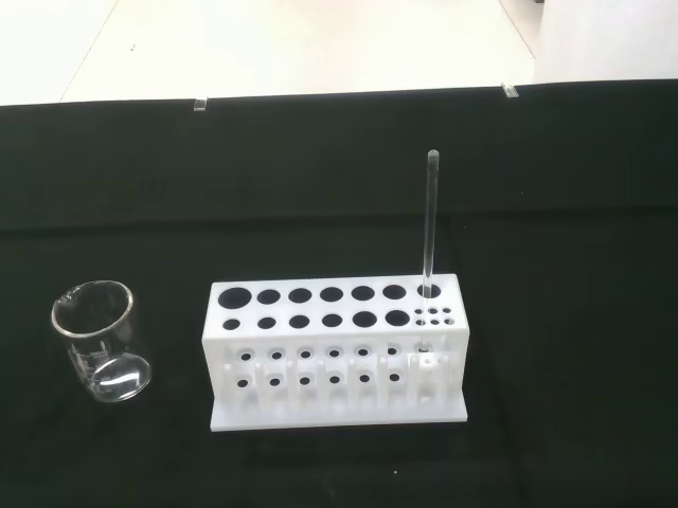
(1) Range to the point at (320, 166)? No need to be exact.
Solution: about 35 in
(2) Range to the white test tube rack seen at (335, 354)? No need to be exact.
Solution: about 23 in
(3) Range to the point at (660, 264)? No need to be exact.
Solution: about 29 in
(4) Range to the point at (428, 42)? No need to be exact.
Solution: about 116 in
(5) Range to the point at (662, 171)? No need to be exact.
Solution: about 34 in
